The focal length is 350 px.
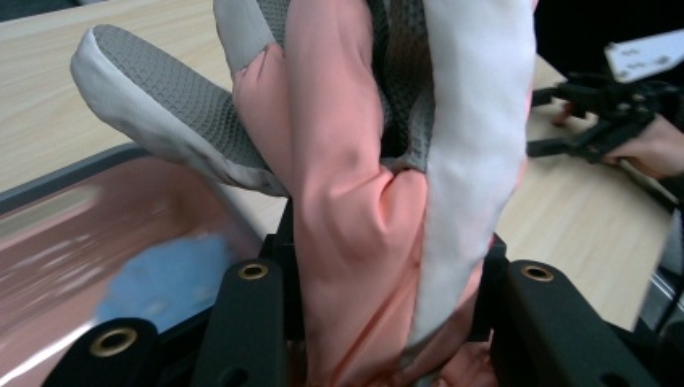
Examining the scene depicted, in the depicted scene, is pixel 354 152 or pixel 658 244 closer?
pixel 354 152

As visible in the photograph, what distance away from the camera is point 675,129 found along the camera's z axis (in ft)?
1.27

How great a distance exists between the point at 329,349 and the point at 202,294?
19.9cm

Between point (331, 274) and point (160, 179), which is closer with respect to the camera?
point (331, 274)

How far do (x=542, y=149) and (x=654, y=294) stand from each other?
4.056 feet

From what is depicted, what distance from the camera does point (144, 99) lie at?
88 mm

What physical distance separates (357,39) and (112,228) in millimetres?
237

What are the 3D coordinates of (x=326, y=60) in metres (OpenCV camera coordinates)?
(-0.003, -0.026, 0.069)

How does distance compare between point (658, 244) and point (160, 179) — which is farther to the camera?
point (658, 244)

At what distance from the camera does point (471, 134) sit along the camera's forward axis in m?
0.06

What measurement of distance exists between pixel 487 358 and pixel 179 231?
24.1 cm

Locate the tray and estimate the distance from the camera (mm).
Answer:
(99, 226), 227 mm

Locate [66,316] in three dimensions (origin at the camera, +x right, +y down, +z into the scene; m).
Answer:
(-0.176, 0.080, 0.223)

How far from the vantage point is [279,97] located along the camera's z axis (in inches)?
3.16

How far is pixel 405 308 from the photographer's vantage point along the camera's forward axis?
0.07 m

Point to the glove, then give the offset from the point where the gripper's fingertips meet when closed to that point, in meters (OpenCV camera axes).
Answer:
(355, 162), offset (-0.008, -0.013, -0.045)

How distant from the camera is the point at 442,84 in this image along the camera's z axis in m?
0.06

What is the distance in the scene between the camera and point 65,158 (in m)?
0.27

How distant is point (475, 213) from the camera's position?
0.213ft
